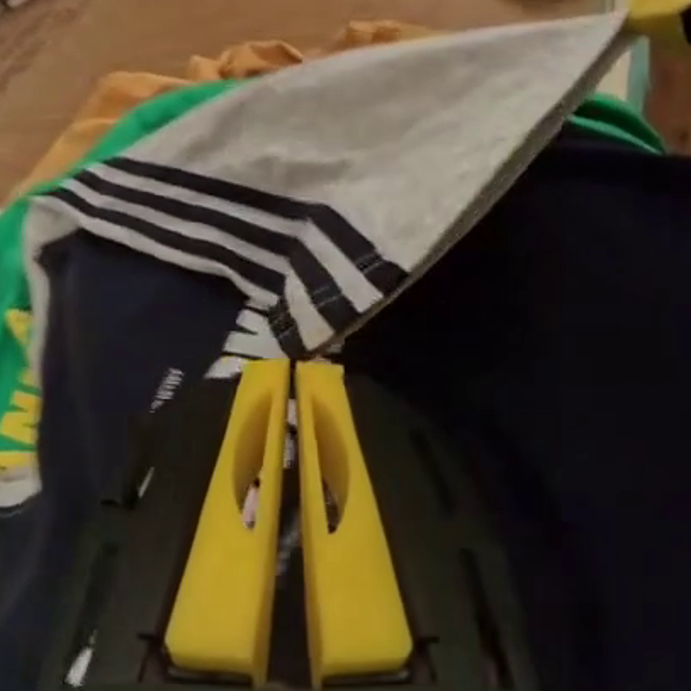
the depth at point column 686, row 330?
206 millimeters

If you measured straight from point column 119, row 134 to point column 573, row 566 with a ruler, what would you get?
455 millimeters

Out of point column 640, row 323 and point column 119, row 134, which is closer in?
Point column 640, row 323

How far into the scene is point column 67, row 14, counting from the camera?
900 millimeters

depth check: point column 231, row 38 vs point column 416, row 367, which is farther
Point column 231, row 38

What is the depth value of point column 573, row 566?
180 millimeters

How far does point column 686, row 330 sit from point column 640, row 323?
26 millimeters

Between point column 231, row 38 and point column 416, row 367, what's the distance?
570 millimeters

